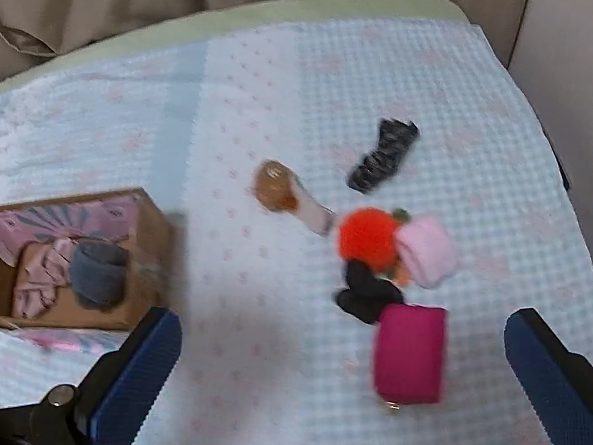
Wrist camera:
Which direction must the cardboard box @ [149, 243] be moved, horizontally, to be centred in the photograph? -> Right
Toward which side of the frame must the orange furry pom-pom @ [364, 231] be moved to get to the cardboard box @ [149, 243]? Say left or right. -> Left
Does the orange furry pom-pom @ [364, 231] measure narrower than 6 in? (yes/no) -> Yes
